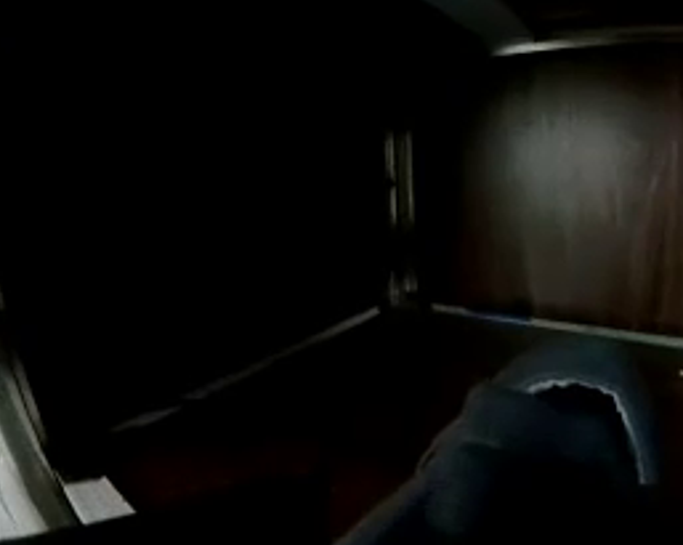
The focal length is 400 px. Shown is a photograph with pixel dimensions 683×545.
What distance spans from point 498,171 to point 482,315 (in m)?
0.163

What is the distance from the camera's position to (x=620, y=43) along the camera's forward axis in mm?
281

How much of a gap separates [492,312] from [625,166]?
0.216 meters

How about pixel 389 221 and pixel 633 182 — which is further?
pixel 389 221

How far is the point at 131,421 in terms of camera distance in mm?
276

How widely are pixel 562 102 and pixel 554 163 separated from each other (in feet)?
0.205

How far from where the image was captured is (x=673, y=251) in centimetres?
29.2

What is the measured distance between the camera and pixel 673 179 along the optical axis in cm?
28.1

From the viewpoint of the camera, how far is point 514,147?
1.257 ft

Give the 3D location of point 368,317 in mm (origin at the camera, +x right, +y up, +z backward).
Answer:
(30, -52, -460)

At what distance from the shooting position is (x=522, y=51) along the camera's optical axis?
0.348 m

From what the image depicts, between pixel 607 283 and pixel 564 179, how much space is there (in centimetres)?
11.6

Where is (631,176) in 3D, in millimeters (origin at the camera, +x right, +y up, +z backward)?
(268, 95, -308)

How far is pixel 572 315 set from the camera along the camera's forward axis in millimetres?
374

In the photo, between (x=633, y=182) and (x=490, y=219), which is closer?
(x=633, y=182)

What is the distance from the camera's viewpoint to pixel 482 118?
40.0cm

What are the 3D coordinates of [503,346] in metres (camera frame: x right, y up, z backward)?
(0.152, -0.072, -0.354)

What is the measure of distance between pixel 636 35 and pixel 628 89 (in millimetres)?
51

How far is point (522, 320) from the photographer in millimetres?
401

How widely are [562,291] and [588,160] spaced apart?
139 mm
